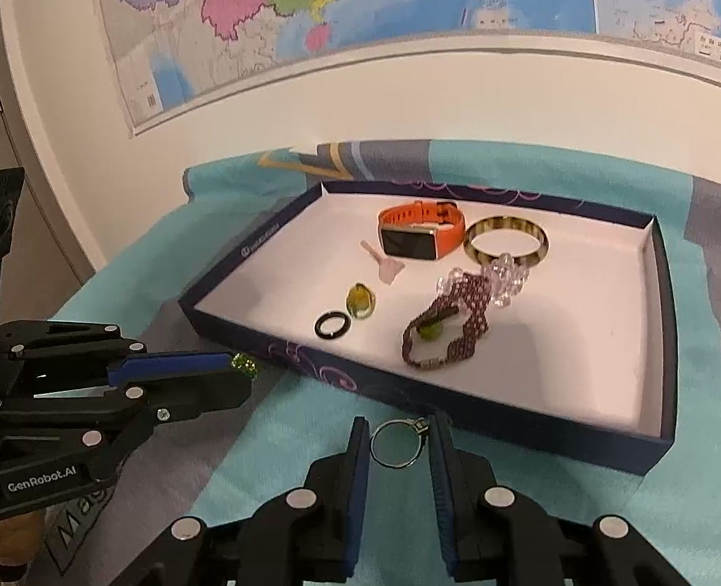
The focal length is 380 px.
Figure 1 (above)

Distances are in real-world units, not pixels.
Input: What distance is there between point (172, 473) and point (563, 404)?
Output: ~21.1 cm
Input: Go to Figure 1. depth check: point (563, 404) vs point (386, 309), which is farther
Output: point (386, 309)
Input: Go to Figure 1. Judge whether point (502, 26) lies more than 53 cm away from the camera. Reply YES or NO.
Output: NO
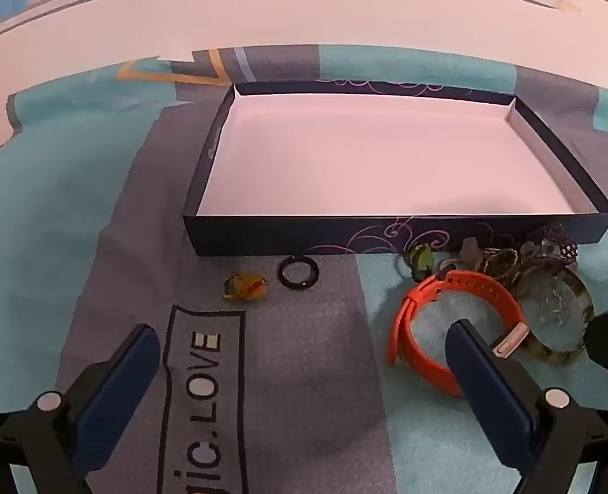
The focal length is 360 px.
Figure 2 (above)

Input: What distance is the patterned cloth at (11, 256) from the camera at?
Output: ~20.1 cm
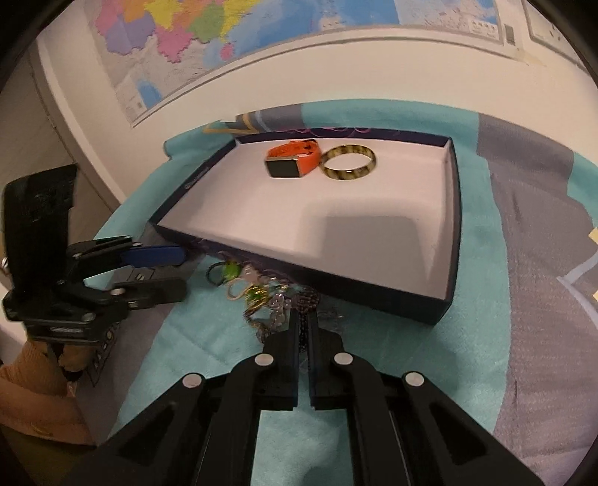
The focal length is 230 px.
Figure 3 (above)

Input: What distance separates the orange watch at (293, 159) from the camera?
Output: ~22.1 cm
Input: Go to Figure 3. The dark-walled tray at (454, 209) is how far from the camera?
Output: ~13.5 cm
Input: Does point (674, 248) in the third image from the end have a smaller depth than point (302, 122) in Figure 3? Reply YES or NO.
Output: YES
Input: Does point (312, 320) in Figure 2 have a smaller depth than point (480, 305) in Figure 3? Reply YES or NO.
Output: NO
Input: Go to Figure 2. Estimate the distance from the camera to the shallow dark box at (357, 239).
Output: ~19.7 cm
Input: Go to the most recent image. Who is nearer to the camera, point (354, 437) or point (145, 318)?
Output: point (354, 437)
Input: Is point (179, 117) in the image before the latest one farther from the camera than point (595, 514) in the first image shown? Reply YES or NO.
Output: YES
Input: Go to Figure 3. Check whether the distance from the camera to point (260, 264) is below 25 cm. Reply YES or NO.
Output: YES
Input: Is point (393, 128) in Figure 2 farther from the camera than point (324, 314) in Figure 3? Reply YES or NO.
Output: YES
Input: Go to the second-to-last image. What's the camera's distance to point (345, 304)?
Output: ~18.5 cm
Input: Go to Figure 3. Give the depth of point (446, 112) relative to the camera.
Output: ~20.2 cm
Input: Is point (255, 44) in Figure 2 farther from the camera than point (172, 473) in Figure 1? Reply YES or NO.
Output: YES
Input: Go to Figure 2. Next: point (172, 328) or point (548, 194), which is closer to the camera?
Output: point (172, 328)
